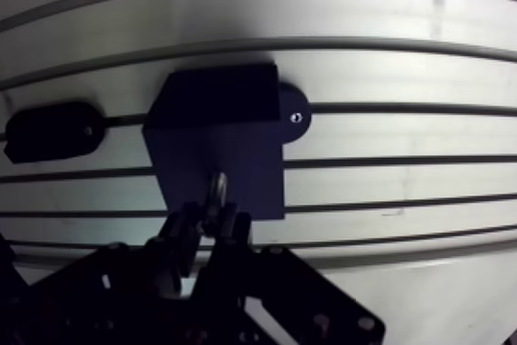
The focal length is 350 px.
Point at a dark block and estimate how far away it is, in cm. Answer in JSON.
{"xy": [212, 133], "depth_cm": 17.9}
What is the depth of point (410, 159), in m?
0.28
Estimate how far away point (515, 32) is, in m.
0.20
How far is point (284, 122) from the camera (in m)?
0.24
